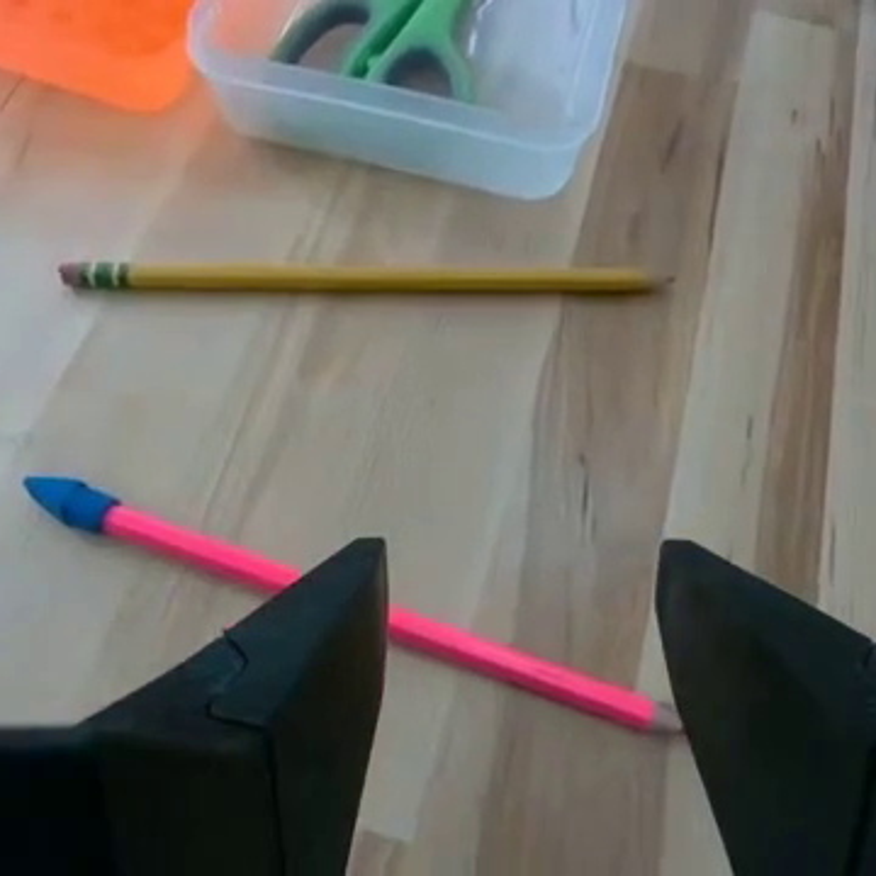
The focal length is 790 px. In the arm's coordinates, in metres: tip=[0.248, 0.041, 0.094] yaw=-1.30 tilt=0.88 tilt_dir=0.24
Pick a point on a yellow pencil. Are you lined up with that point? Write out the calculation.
Yellow pencil: pixel (361, 278)
Spot straight below the gripper: (491, 722)
Gap right in the image ~ -0.039 m
Gap up in the image ~ 0.130 m
Image right, in the arm's axes = (cos(yaw), sin(yaw)) = (cos(-1.30), sin(-1.30)) = (0.267, -0.964)
Image up, in the arm's axes = (-sin(yaw), cos(yaw)) = (0.964, 0.267)
Move = gap right * image right + gap up * image up = -0.039 * (0.267, -0.964) + 0.130 * (0.964, 0.267) = (0.115, 0.072) m
Goal = tip + move = (0.248, 0.041) + (0.115, 0.072) = (0.363, 0.113) m
Length of the move = sqrt(0.115**2 + 0.072**2) = 0.136 m
Lined up (within 0.02 m)? 0.136 >= 0.02, so no
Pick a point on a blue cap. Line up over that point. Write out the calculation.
Blue cap: pixel (69, 504)
Spot straight below the gripper: (491, 722)
Gap right in the image ~ -0.109 m
Gap up in the image ~ 0.051 m
Image right, in the arm's axes = (cos(yaw), sin(yaw)) = (cos(-1.30), sin(-1.30)) = (0.267, -0.964)
Image up, in the arm's axes = (-sin(yaw), cos(yaw)) = (0.964, 0.267)
Move = gap right * image right + gap up * image up = -0.109 * (0.267, -0.964) + 0.051 * (0.964, 0.267) = (0.020, 0.119) m
Goal = tip + move = (0.248, 0.041) + (0.020, 0.119) = (0.268, 0.160) m
Length of the move = sqrt(0.020**2 + 0.119**2) = 0.121 m
Lined up to begin with (within 0.02 m)? 0.121 >= 0.02, so no
